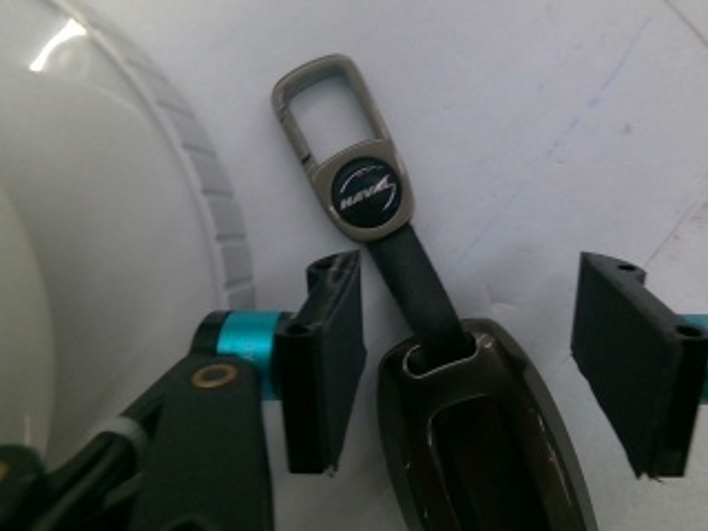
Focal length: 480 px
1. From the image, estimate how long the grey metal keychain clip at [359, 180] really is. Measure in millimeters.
42
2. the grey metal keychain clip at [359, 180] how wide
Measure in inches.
0.8
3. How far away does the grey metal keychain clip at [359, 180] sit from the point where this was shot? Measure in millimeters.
105
